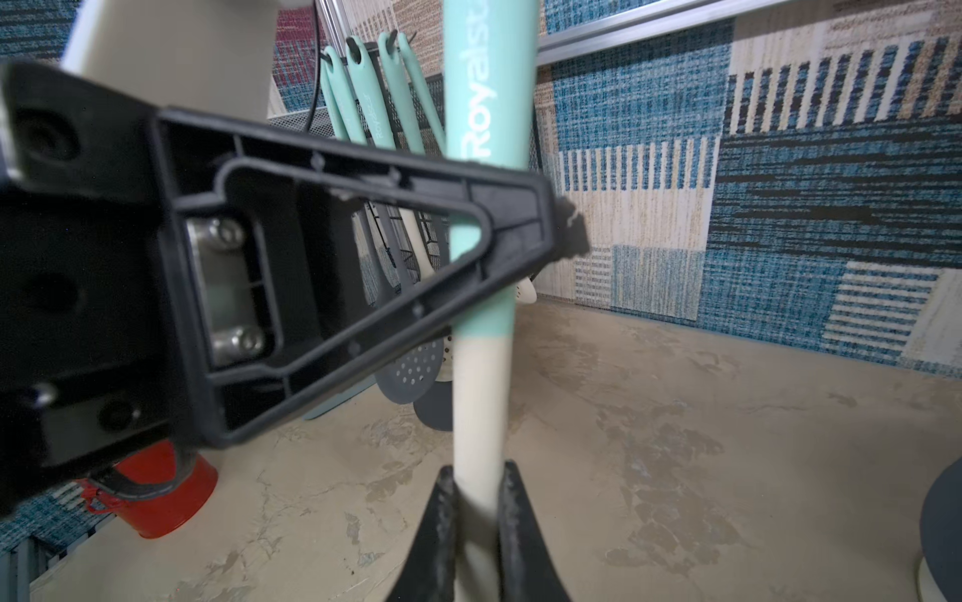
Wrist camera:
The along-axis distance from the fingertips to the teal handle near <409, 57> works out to 0.305 metres.
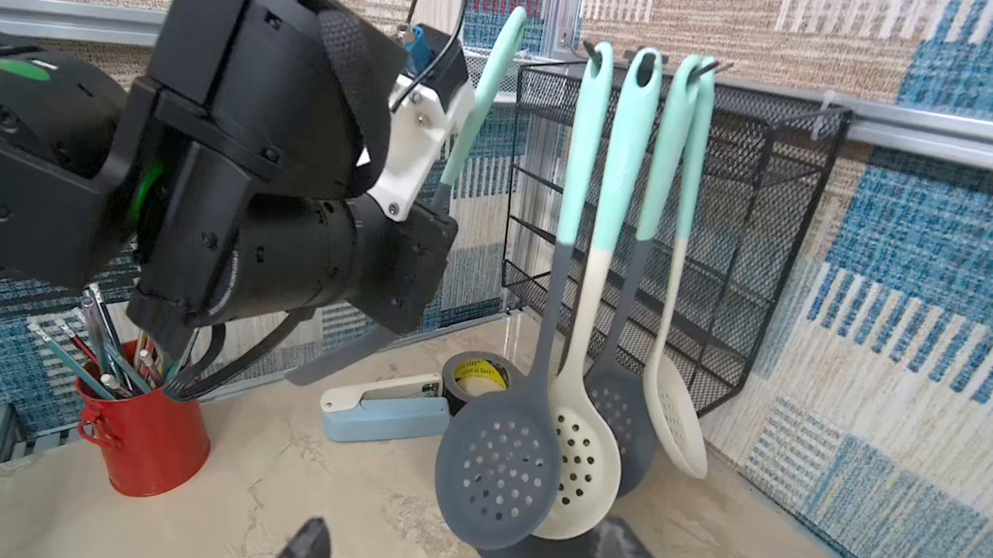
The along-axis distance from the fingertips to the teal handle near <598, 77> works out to 0.234 metres.
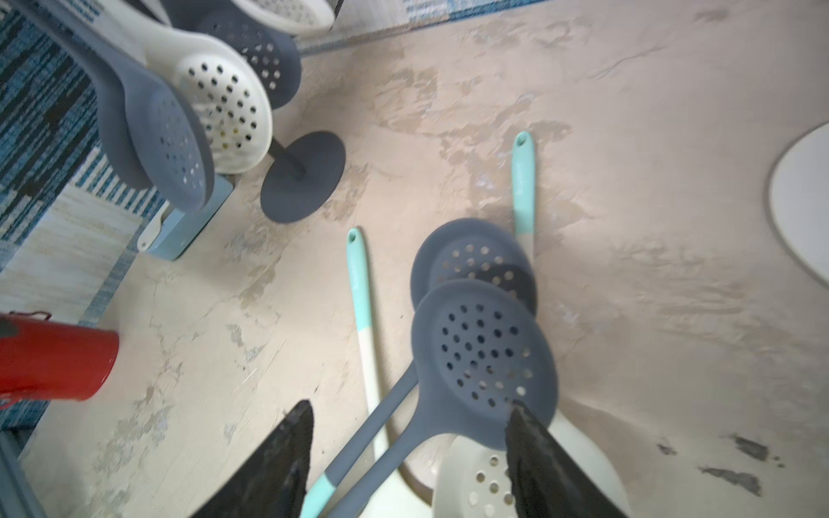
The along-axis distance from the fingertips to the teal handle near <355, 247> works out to 0.213 metres.
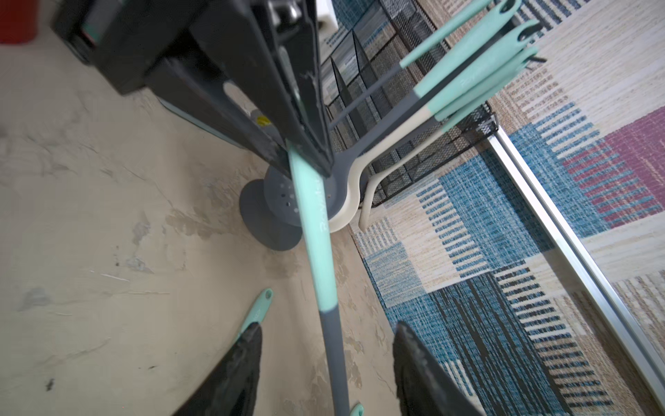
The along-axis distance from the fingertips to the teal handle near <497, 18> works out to 0.210 metres.
